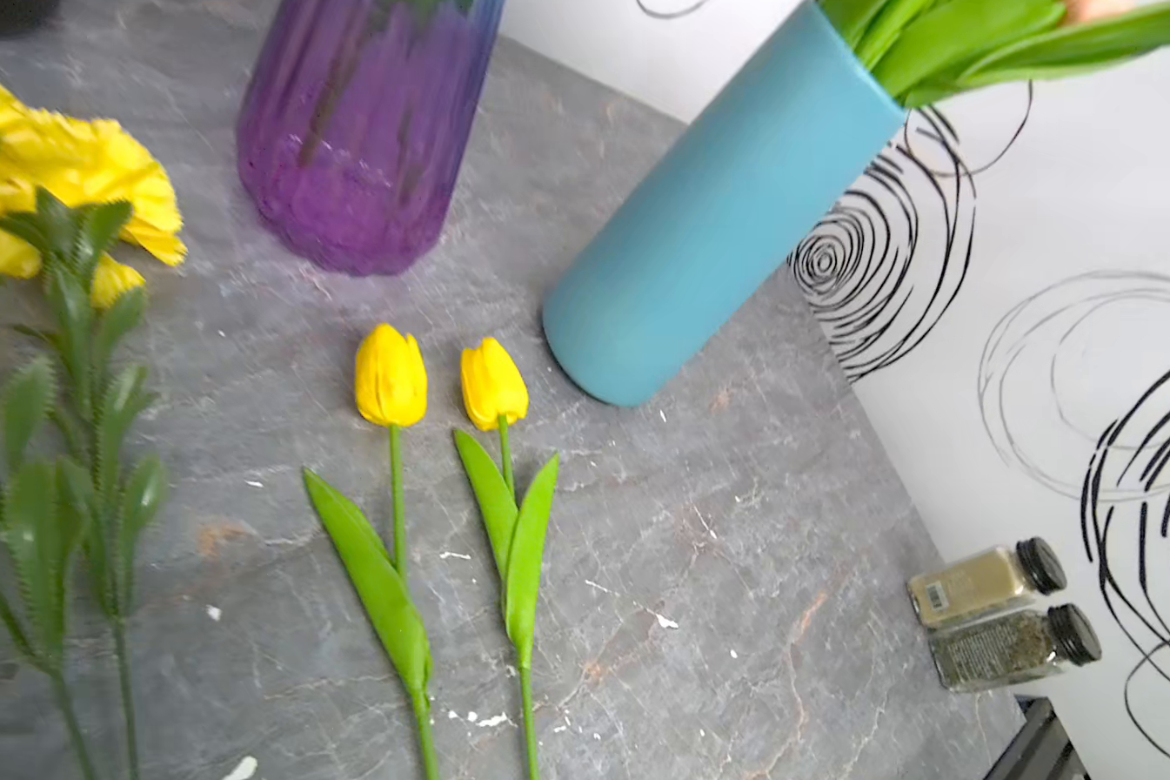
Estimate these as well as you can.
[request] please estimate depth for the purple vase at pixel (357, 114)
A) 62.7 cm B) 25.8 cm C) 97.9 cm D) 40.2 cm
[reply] B
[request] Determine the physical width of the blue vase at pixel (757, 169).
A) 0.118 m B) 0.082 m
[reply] B
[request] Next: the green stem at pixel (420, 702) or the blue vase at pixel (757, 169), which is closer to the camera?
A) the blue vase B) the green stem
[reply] B
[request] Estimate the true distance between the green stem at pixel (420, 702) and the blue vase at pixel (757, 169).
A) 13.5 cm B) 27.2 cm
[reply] B
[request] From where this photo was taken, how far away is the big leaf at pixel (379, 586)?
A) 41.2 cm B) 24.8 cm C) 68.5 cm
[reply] B
